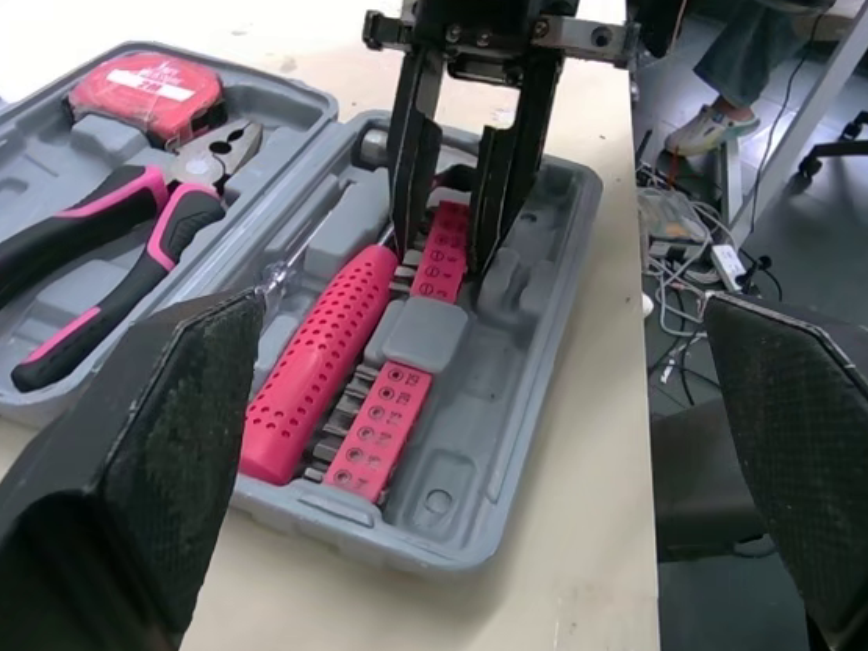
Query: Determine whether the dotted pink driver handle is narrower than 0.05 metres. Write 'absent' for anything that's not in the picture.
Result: yes
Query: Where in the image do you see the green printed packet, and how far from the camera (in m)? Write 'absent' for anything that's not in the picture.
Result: absent
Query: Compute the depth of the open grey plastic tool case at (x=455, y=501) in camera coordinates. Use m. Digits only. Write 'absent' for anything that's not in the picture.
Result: 0.180
